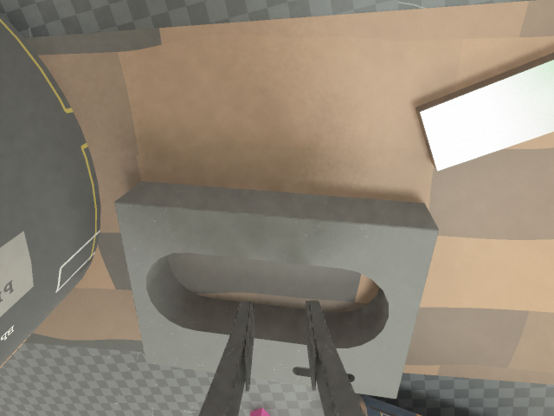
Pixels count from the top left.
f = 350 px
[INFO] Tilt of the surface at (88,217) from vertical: 3 degrees
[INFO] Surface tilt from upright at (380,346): 90 degrees
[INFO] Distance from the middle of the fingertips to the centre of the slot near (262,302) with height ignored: 0.7 inches
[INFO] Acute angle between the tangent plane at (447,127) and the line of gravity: 90 degrees
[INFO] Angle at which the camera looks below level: 63 degrees
